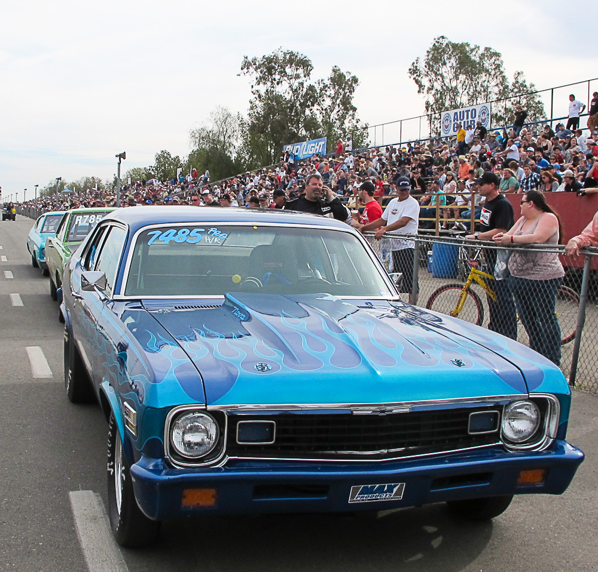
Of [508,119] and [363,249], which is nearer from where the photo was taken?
[363,249]

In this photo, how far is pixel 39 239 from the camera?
15547 mm

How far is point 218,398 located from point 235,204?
27.3 meters

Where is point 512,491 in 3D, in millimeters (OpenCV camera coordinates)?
(933, 896, 3064)

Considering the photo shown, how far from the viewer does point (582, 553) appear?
3.38 m

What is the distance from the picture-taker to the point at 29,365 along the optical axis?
709 cm

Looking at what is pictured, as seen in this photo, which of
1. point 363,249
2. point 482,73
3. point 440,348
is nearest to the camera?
point 440,348

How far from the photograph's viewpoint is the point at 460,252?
8414mm

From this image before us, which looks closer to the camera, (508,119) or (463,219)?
(463,219)

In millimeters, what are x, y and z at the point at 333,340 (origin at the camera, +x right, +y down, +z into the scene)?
(163, 253, 3279)

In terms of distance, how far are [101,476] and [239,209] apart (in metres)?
2.00

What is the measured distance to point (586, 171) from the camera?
15.4 meters

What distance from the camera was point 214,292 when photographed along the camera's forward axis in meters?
4.16

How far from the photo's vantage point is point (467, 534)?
3.52m

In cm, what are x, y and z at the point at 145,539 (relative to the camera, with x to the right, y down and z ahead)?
(-69, 115, 317)

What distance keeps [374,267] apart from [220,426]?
2.18 m

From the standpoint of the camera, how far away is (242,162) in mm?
78062

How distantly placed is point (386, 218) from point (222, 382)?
7.60 m

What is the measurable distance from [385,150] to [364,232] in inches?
926

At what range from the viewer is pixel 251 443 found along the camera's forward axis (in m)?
2.79

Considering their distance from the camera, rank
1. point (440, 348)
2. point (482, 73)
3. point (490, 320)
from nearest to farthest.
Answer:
point (440, 348), point (490, 320), point (482, 73)

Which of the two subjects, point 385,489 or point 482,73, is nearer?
point 385,489

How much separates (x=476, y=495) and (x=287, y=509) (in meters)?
0.83
